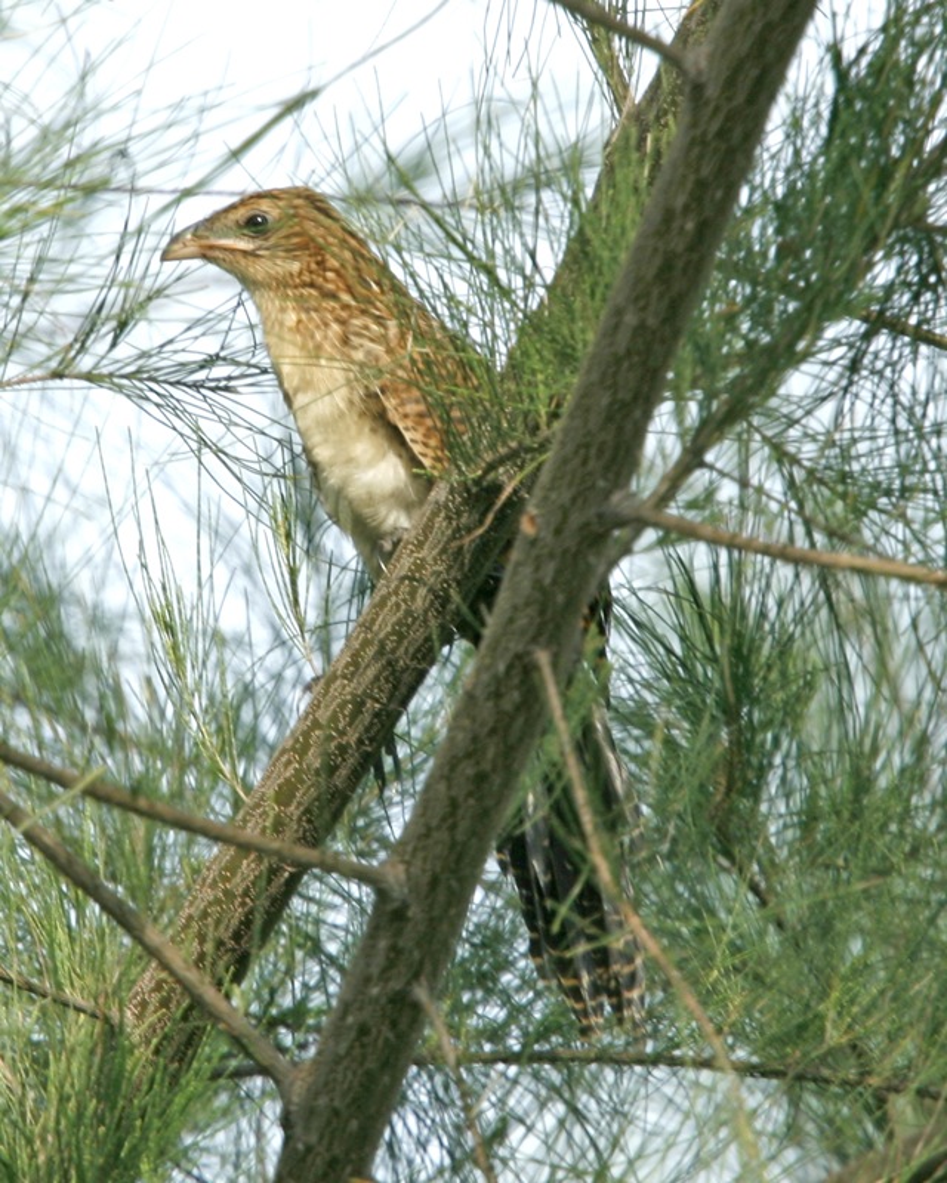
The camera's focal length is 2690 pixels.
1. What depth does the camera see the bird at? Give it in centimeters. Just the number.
98.5
